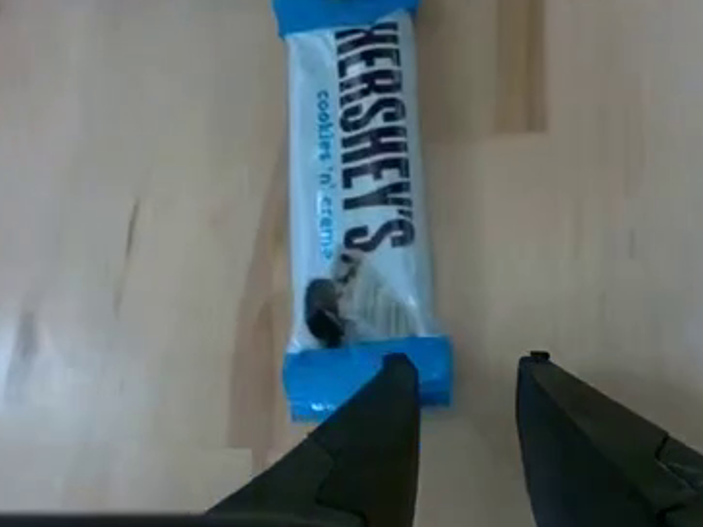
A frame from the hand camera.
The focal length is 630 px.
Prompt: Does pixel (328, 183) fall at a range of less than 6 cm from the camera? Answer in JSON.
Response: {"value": false}

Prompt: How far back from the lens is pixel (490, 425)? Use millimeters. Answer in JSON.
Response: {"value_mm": 112}

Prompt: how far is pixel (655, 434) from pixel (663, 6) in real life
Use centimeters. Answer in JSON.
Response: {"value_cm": 9.0}

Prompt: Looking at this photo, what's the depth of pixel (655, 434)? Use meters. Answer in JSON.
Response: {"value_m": 0.071}

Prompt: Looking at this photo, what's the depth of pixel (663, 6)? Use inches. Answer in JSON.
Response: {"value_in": 4.7}

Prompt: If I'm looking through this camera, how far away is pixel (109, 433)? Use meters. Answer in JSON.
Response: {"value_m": 0.145}

